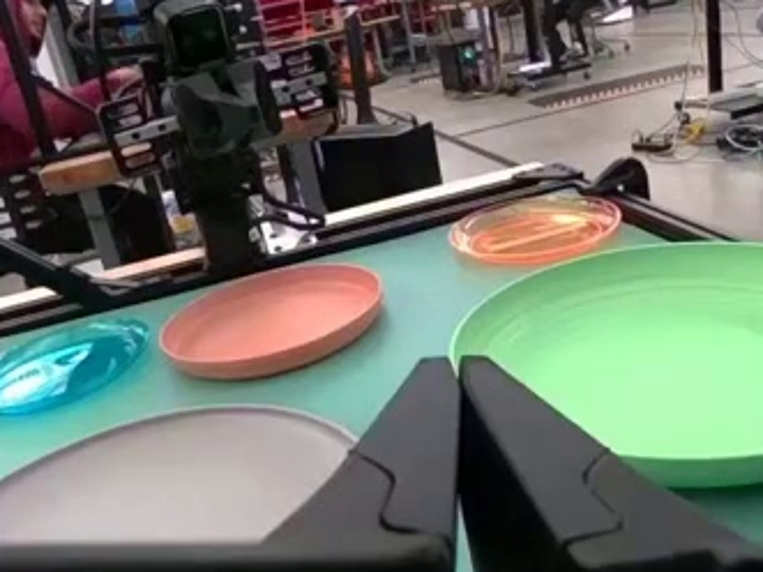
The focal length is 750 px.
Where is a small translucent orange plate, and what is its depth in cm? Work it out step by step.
Location: (540, 231)
Edge pixels: (450, 242), (620, 220)
Size in pixels = √((620 − 450)² + (242 − 220)²) = 171 px
Physical size ≈ 15.4 cm
Distance = focal length × physical size ÷ size in pixels = 750 × 15.4 ÷ 171 = 67.5 cm
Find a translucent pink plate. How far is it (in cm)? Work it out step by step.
Location: (277, 319)
Edge pixels: (167, 353), (382, 291)
Size in pixels = √((382 − 167)² + (353 − 291)²) = 224 px
Physical size ≈ 18.1 cm
Distance = focal length × physical size ÷ size in pixels = 750 × 18.1 ÷ 224 = 60.6 cm
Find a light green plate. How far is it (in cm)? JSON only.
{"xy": [738, 358], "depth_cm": 45.4}
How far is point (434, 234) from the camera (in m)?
0.79
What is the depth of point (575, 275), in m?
0.53
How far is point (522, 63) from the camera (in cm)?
553.9
